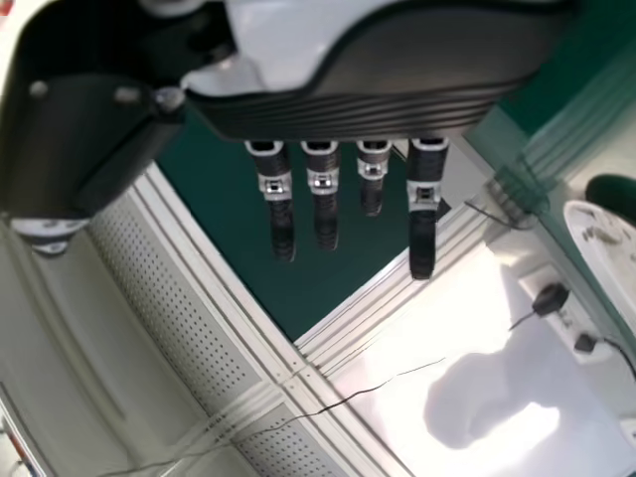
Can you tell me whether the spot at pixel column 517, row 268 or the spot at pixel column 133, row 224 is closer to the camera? The spot at pixel column 517, row 268.
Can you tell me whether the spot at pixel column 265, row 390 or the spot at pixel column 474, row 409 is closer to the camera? The spot at pixel column 474, row 409.
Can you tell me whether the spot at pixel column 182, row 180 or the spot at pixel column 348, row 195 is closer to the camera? The spot at pixel column 348, row 195.
